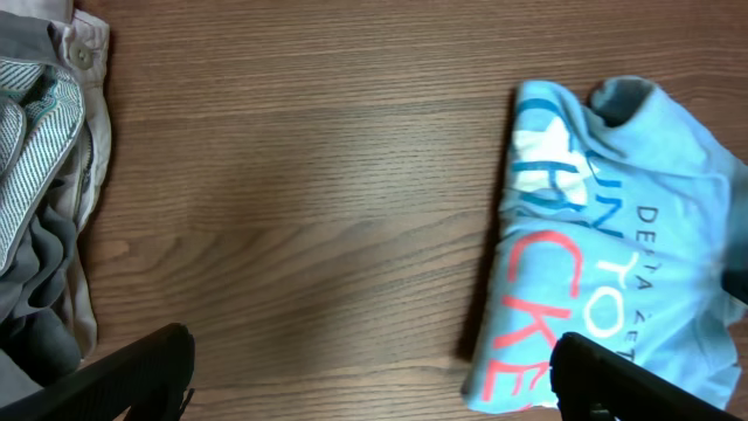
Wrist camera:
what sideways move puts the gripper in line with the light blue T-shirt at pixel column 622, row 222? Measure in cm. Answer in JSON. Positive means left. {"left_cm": -19.2}
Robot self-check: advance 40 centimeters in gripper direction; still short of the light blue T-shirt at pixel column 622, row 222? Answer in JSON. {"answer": false}
